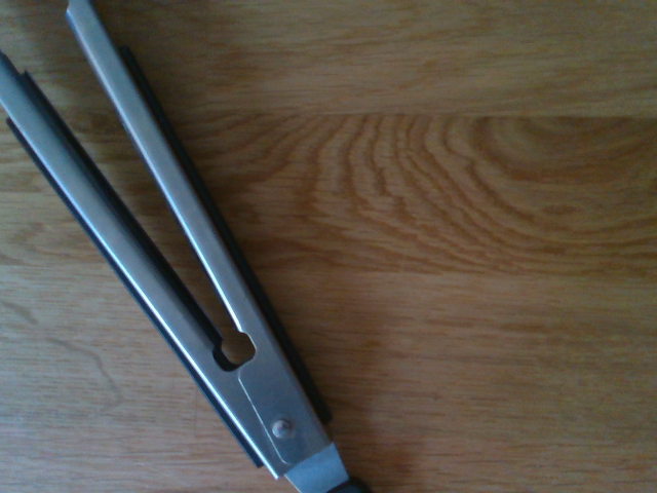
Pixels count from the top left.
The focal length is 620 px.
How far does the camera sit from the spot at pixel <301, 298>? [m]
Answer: The depth is 0.18 m.
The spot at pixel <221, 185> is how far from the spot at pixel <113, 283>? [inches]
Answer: About 2 in apart.
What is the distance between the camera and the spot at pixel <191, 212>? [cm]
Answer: Roughly 17 cm.
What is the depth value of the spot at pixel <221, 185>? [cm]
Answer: It's 18 cm away.
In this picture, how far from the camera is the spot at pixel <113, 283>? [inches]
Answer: 7 in from the camera.
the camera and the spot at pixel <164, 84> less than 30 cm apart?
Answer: Yes.
